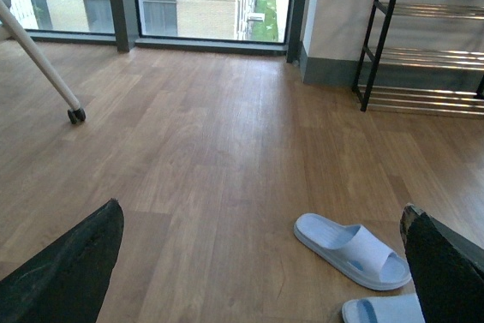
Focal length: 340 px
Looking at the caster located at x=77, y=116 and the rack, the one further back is the rack.
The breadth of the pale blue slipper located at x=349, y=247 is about 9 cm.
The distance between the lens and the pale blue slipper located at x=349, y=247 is 65 cm.
